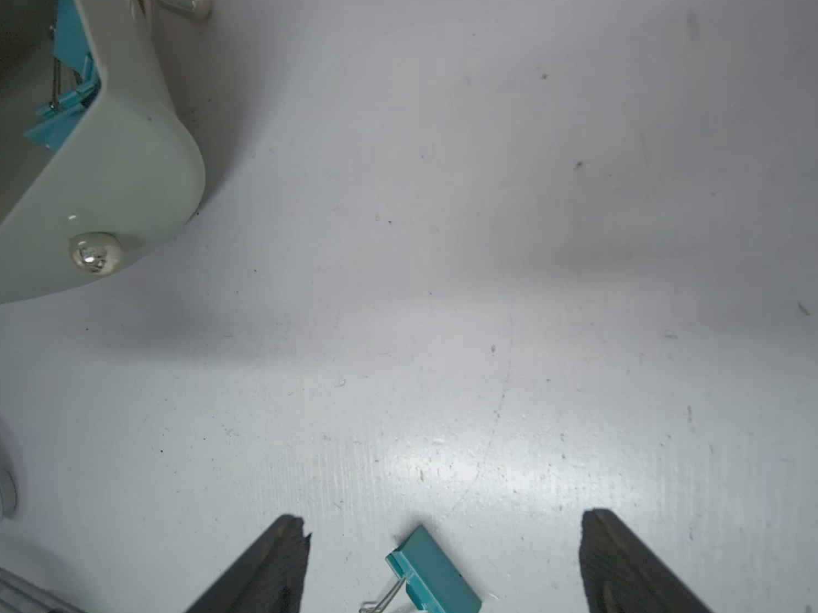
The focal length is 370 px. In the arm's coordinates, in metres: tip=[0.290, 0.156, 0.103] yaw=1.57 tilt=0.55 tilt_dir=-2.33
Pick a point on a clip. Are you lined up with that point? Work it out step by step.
Clip: at (436, 580)
Where the gripper would land: (492, 407)
Error right in the picture ≈ -0.024 m
Error up in the picture ≈ -0.085 m
Picture right, in the arm's axes = (cos(yaw), sin(yaw)) = (cos(1.57), sin(1.57)) = (0.001, 1.000)
Picture up, in the arm's axes = (-sin(yaw), cos(yaw)) = (-1.000, 0.001)
Move = error right × picture right + error up × picture up = -0.024 × (0.001, 1.000) + (-0.085) × (-1.000, 0.001) = (0.085, -0.024) m
New position = tip + move = (0.290, 0.156) + (0.085, -0.024) = (0.375, 0.132) m
Length of the move = √(0.085² + (-0.024)²) = 0.088 m
Lined up (within 0.02 m)? 0.088 ≥ 0.02, so no
